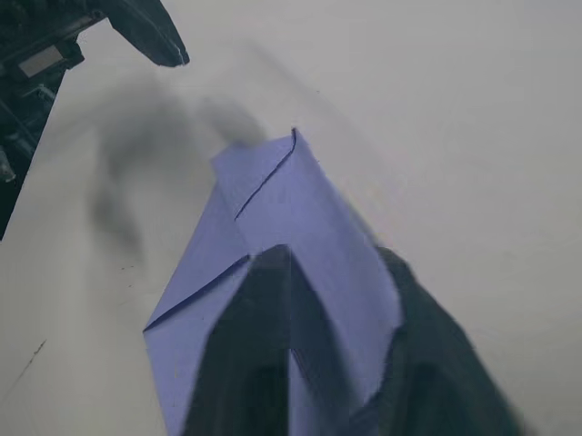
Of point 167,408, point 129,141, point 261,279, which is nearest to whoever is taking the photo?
point 261,279

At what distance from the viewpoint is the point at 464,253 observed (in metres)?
0.105

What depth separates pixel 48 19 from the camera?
144 mm

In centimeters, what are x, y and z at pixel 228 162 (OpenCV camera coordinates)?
(-3.0, -2.5, 16.9)

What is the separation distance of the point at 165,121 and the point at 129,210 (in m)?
0.070

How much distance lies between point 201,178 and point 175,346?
0.081 metres

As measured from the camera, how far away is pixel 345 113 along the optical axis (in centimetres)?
16.5

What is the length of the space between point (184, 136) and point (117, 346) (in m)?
0.119

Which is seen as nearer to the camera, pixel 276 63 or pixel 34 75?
pixel 34 75

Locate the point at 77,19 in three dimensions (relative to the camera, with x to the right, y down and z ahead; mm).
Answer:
(-90, -83, 148)

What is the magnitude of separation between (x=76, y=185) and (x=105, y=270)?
0.079 metres

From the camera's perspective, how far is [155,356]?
11.6cm

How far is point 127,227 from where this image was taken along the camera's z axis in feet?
0.555

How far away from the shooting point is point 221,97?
21.5cm

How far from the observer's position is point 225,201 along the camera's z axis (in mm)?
148

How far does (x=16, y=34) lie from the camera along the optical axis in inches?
5.60

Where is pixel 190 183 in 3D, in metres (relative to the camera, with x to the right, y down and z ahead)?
(-0.049, -0.015, 0.172)

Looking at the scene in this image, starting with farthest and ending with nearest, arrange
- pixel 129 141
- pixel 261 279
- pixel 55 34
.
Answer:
1. pixel 129 141
2. pixel 55 34
3. pixel 261 279

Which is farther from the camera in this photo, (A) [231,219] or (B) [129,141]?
(B) [129,141]

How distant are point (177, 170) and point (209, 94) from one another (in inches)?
2.56

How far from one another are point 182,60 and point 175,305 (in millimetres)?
94

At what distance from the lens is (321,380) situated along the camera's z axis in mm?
85

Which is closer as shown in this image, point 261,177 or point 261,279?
point 261,279
